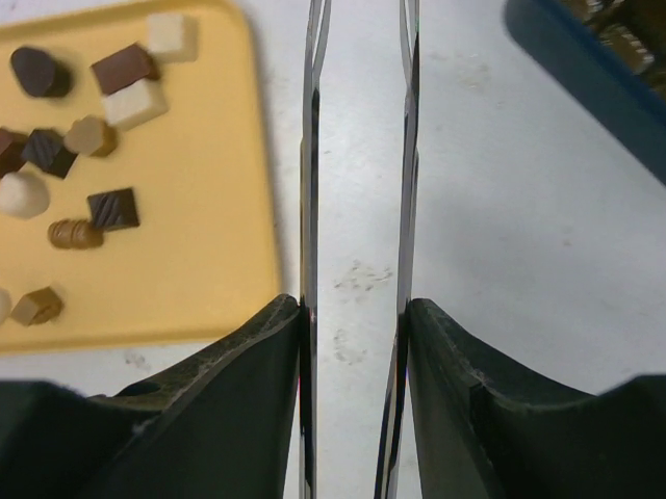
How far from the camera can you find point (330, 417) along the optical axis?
302 millimetres

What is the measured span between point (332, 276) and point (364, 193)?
5.7 centimetres

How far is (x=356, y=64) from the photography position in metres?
0.278

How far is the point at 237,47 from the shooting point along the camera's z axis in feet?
0.949

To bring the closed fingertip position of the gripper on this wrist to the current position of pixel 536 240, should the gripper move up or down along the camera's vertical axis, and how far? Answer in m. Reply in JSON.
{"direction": "up", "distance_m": 0.023}

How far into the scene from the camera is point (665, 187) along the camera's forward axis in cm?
25.0

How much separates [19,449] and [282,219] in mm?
266

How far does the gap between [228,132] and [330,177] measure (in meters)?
0.072

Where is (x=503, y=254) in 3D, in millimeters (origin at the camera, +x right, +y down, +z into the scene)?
(105, 3, 271)

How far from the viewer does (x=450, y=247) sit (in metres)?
0.277

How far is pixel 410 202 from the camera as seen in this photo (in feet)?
0.911

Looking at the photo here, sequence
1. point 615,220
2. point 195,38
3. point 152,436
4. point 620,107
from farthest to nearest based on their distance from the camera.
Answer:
1. point 195,38
2. point 615,220
3. point 620,107
4. point 152,436

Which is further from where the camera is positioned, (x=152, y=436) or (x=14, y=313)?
(x=14, y=313)

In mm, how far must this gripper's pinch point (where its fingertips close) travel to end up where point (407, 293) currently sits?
108

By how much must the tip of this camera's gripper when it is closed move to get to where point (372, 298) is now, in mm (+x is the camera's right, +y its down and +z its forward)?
(19, 14, 140)

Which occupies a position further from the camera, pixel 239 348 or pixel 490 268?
pixel 490 268

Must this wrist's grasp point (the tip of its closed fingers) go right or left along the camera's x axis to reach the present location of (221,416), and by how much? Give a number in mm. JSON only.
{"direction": "left", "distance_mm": 23}

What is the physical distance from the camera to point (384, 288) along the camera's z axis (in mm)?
287

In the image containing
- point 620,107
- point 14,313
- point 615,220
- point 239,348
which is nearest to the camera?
point 239,348

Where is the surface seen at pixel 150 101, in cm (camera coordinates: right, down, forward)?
(-11.4, -9.3, 29.0)

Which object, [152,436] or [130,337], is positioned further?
[130,337]

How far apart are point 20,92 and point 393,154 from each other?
0.261m

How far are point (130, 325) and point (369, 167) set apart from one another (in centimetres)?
19.8

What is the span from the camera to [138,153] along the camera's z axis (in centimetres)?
30.9

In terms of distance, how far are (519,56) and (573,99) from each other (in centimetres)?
4.1

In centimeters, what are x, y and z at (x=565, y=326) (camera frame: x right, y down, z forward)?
(14.3, 4.8, 26.8)

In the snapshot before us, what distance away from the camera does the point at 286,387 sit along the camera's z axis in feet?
0.398
